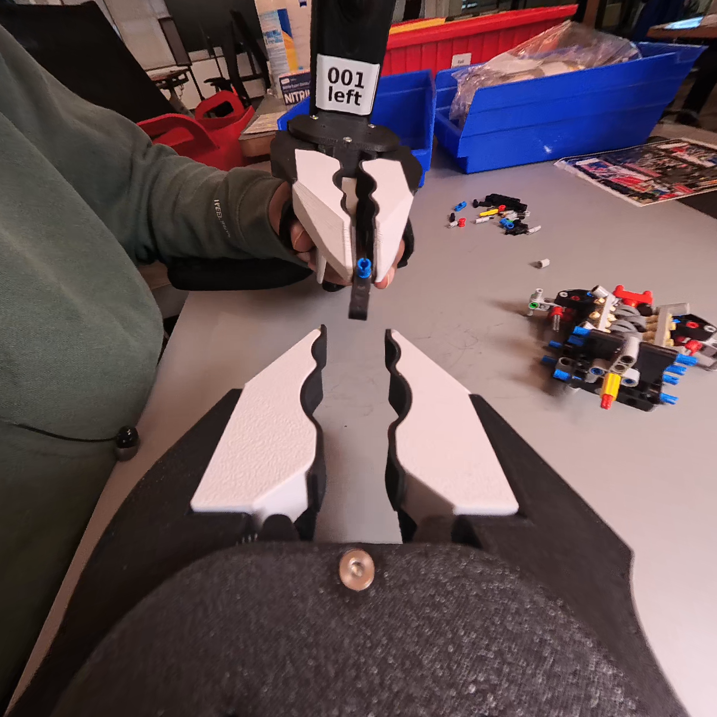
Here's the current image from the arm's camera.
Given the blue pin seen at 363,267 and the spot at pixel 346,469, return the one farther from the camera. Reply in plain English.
Comparing the spot at pixel 346,469 and the blue pin seen at 363,267, the more distant object is the spot at pixel 346,469.
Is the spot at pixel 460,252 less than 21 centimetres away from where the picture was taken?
nope
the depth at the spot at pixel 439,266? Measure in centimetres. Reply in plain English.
Seen from the camera, the spot at pixel 439,266 lies at a depth of 31.3 centimetres.
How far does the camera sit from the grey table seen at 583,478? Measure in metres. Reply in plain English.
The range from the camera to the grey table seen at 583,478 is 0.163 metres.
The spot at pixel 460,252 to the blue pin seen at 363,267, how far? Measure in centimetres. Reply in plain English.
Straight-line distance, the spot at pixel 460,252 to the blue pin seen at 363,267: 23.8 centimetres.
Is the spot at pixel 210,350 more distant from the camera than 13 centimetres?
yep
